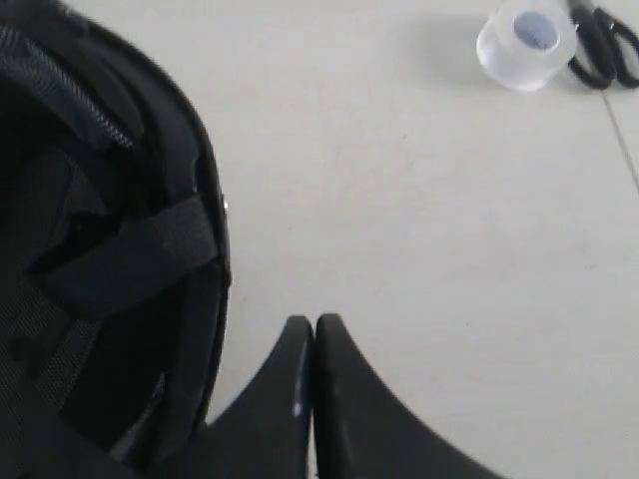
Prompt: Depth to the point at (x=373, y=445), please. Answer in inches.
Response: 2.6 inches

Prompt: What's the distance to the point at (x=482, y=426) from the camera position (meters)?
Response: 0.321 meters

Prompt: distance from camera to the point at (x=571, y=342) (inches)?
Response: 13.8 inches

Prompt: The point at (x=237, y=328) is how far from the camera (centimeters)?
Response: 32.0 centimeters

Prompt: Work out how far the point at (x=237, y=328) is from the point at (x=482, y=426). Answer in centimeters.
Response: 17.1 centimeters

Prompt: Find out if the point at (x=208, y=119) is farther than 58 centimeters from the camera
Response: no

